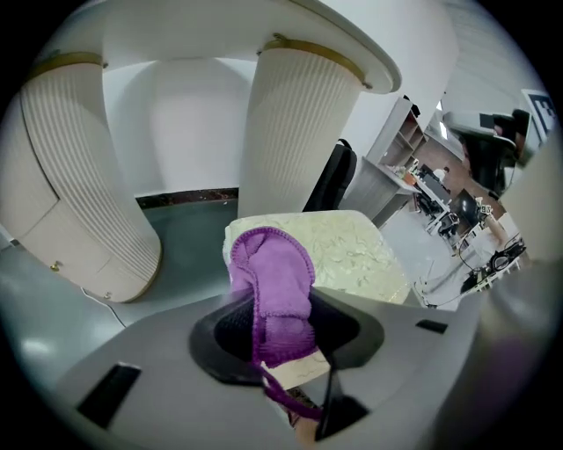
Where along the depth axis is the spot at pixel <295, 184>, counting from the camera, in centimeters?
38.5 cm

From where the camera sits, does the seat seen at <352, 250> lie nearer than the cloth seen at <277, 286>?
No

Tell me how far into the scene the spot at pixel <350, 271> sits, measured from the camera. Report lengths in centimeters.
18.7 cm

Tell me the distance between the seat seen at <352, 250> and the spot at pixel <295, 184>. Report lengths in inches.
9.9 in

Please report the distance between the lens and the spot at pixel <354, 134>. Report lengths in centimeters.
77.1 cm

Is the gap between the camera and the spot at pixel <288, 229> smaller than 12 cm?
No

